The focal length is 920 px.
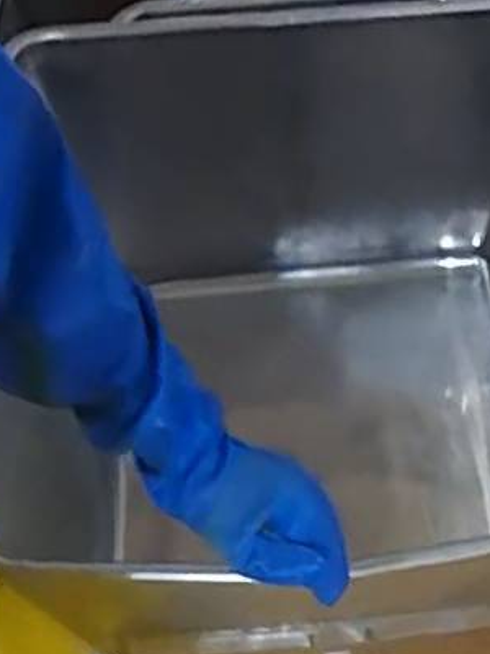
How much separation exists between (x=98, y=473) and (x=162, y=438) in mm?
388

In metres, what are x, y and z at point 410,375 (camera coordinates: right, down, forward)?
(0.275, 0.081, 1.512)

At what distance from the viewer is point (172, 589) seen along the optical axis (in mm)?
1007

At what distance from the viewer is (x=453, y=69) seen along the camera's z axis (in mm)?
1231

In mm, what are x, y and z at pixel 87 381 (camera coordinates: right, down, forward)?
(-99, 37, 602)

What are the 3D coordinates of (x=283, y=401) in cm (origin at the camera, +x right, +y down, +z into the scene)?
(6.1, 11.9, 144.5)

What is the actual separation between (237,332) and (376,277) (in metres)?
0.242

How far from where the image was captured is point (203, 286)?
152.0cm

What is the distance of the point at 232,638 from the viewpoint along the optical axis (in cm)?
102.5

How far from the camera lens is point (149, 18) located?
118.7 centimetres

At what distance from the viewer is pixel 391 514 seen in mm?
1334

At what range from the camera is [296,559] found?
0.669 m

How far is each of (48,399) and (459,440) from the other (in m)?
0.907

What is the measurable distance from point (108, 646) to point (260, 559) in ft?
1.652

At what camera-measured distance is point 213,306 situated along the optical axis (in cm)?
150.6

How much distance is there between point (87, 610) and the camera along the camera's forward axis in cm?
104.6
